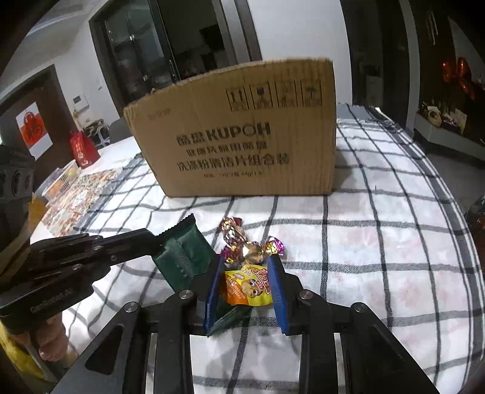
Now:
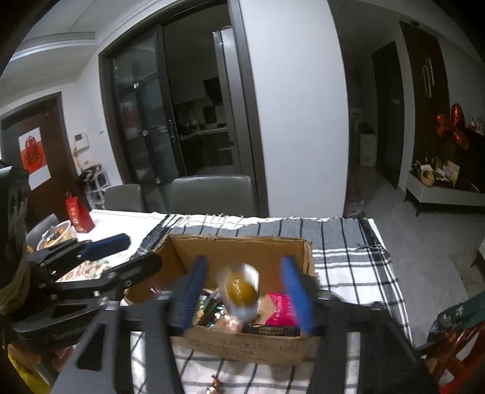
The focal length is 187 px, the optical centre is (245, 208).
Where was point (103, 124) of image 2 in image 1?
[101, 80]
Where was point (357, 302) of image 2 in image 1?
[377, 149]
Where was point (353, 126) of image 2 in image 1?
[358, 68]
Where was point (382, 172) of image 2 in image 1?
[390, 113]
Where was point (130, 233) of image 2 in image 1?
[136, 145]
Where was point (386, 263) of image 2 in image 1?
[399, 131]
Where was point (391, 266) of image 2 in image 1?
[404, 133]
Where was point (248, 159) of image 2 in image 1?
hidden
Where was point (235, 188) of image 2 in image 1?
hidden
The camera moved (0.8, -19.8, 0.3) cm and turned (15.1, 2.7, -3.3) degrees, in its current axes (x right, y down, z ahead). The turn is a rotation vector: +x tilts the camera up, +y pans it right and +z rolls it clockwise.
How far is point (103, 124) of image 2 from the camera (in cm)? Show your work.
In image 1: (101, 80)
Lens distortion: too large to triangulate
Depth: about 140.8 cm
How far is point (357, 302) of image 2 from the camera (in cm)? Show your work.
In image 1: (377, 149)
Lens distortion: too large to triangulate
Depth: about 27.8 cm
